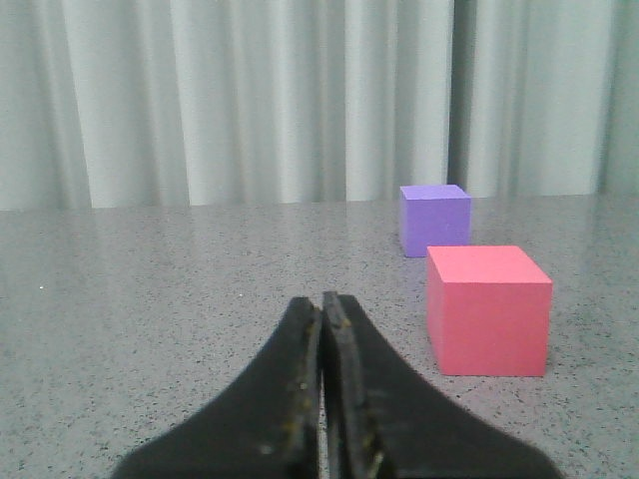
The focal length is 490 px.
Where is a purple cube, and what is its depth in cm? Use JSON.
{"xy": [433, 212], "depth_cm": 47.2}
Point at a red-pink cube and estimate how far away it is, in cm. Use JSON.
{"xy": [489, 298], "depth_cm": 27.7}
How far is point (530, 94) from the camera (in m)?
0.698
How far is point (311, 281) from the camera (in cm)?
43.4
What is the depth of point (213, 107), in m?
0.694
